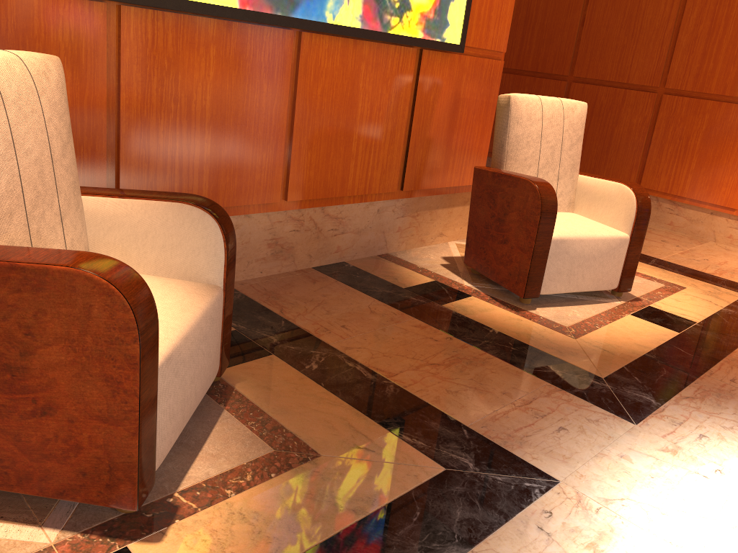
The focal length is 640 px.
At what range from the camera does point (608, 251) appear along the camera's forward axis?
3.19 m

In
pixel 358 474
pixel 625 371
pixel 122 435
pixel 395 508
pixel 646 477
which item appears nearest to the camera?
pixel 122 435

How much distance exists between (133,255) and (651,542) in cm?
160

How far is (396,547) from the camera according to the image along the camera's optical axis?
1.47 meters

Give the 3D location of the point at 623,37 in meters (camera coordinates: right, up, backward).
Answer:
(2.08, 1.75, -5.22)

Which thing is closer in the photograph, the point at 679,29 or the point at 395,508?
the point at 395,508

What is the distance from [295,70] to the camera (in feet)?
9.17

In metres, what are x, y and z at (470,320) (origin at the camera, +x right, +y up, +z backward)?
(0.45, -0.31, -2.83)

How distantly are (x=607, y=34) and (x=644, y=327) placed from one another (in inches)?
127

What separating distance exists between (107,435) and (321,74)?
1956mm

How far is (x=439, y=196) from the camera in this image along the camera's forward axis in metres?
3.82

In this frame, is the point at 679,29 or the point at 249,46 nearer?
the point at 249,46

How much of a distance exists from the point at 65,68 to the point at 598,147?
450 centimetres

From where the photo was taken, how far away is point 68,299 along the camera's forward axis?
127 cm

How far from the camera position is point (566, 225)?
3163 millimetres

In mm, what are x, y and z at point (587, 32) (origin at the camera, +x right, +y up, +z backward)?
(1853, 1863, -5429)

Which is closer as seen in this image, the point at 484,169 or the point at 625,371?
the point at 625,371

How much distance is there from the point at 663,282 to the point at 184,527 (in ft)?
10.4

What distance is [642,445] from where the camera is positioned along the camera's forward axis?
6.61 ft

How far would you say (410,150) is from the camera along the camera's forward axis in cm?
346

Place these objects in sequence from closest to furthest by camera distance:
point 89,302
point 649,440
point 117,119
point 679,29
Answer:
1. point 89,302
2. point 649,440
3. point 117,119
4. point 679,29

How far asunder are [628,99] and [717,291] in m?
2.15

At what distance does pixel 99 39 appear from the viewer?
2.17 metres
